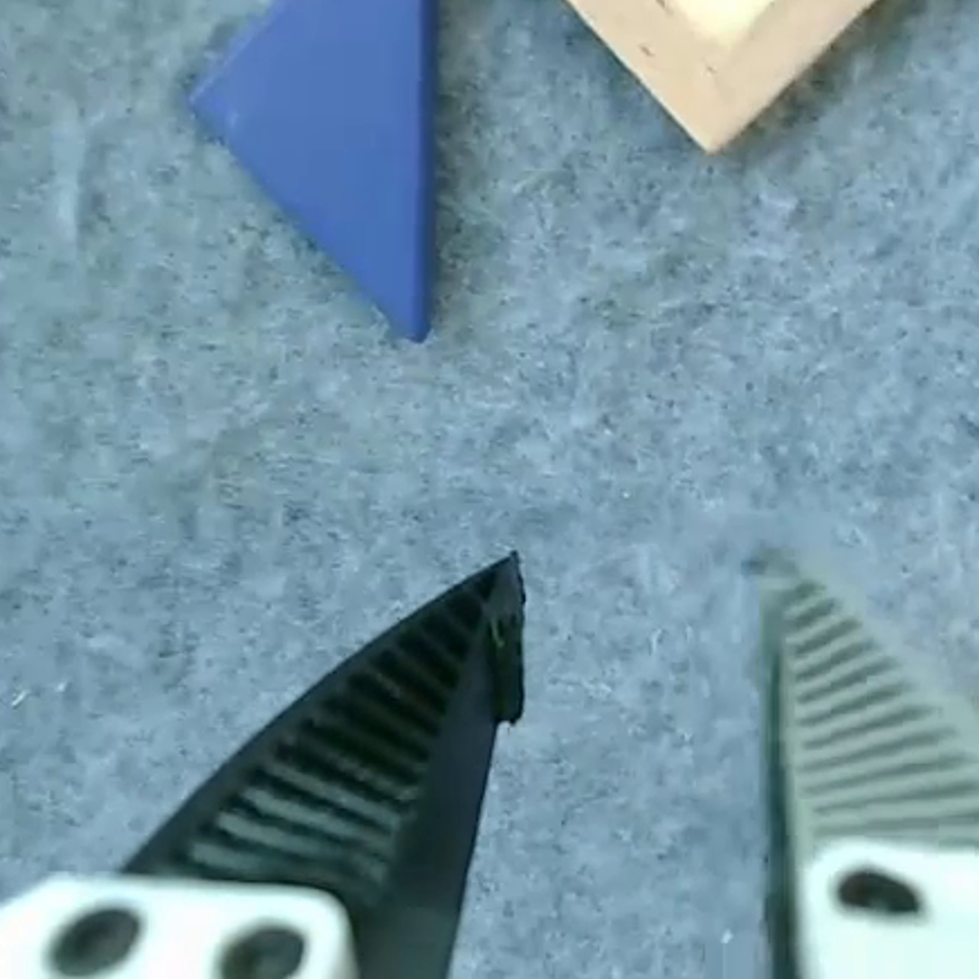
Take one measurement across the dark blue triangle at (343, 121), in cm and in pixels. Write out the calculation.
Actual size ≈ 3.3 cm
Endpoints: (203, 121), (432, 121)
Apparent size = 432 - 203 = 229 px
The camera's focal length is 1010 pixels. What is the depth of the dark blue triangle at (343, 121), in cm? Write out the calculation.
Depth = focal length · actual size / apparent size = 1010 · 3.3 / 229 = 14.6 cm
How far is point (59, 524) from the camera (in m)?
0.18
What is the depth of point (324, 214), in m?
0.15
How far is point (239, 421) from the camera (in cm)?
17.1
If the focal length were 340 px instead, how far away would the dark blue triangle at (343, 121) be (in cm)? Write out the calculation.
Depth = focal length · actual size / apparent size = 340 · 3.3 / 229 = 4.9 cm
